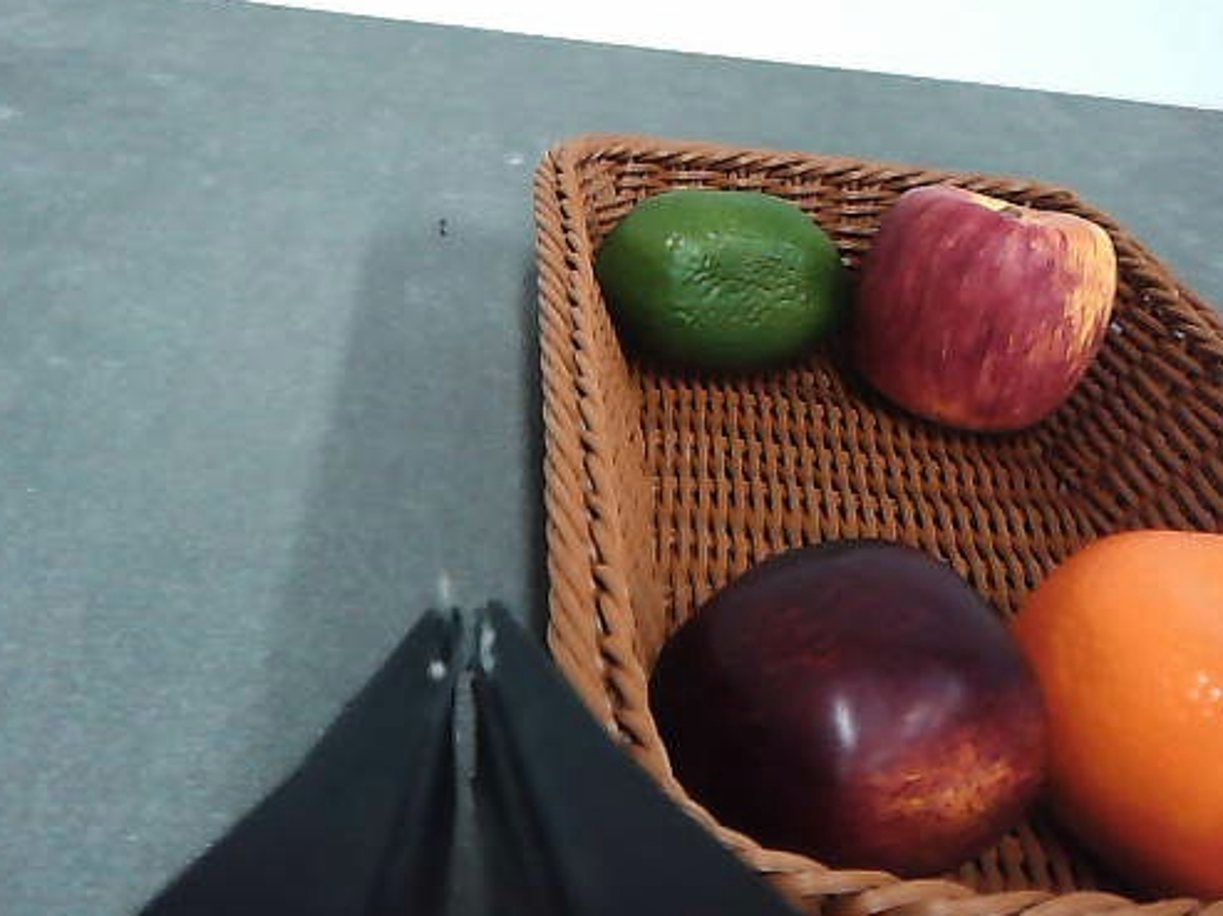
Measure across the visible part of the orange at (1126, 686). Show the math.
Actual size ≈ 6.6 cm
Edges: (1126, 534), (1126, 870)
Apparent size = 870 − 534 = 336 px
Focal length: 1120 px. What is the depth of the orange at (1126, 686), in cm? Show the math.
Depth = focal length × actual size / apparent size = 1120 × 6.6 / 336 = 22.0 cm
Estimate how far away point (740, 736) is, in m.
0.198
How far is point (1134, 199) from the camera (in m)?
0.577
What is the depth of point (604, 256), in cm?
35.7
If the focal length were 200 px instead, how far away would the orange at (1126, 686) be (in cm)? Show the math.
Depth = focal length × actual size / apparent size = 200 × 6.6 / 336 = 3.9 cm
